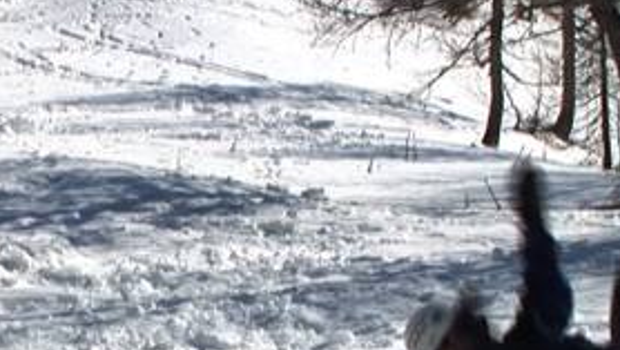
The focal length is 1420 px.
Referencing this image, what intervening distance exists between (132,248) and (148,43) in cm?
2312

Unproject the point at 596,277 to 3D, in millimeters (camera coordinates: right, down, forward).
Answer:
(1796, 647, 8997)

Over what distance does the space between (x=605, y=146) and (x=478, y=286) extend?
15.8 metres

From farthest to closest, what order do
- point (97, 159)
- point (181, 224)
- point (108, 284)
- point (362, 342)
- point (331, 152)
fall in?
1. point (331, 152)
2. point (97, 159)
3. point (181, 224)
4. point (108, 284)
5. point (362, 342)

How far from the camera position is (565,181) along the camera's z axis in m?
15.4

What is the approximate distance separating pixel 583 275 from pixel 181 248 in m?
2.82

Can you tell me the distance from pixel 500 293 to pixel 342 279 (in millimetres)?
1038

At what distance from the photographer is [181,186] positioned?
40.4ft

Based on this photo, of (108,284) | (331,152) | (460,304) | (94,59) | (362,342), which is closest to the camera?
(460,304)

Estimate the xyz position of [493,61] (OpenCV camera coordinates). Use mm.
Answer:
(2594, -1598, 20418)

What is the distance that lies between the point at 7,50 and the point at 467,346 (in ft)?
91.0

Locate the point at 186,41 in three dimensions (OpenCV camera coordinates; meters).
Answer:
(-2.89, -3.11, 33.35)

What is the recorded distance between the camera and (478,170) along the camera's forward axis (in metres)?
15.9

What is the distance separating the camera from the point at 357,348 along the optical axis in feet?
23.7

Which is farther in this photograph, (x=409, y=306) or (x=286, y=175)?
(x=286, y=175)

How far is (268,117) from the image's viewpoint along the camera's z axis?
2236 centimetres

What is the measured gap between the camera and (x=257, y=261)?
31.4 ft

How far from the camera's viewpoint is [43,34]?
33.1 meters

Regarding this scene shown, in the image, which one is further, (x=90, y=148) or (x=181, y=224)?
(x=90, y=148)

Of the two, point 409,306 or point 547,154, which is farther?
point 547,154

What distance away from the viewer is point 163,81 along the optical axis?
92.0 ft

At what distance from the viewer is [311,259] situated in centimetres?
965

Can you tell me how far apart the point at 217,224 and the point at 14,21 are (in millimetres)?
24644
